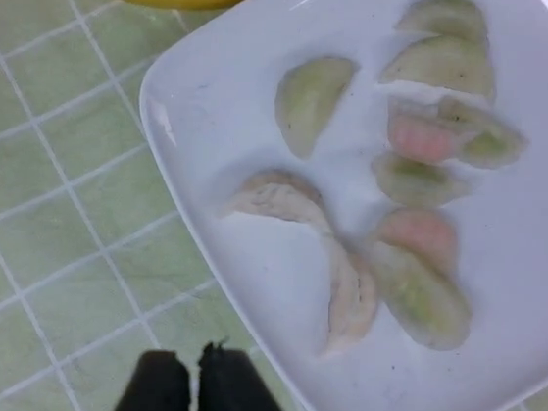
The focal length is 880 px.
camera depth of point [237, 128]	0.459 m.
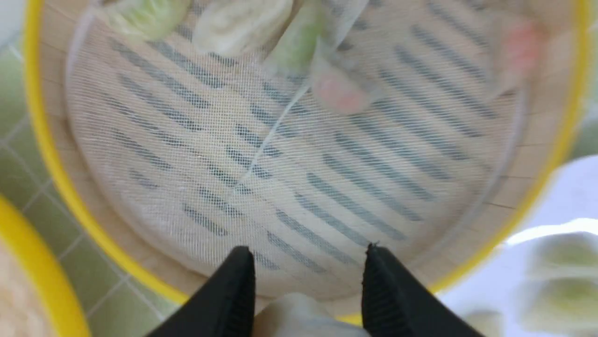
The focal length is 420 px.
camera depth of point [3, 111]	0.259 m.
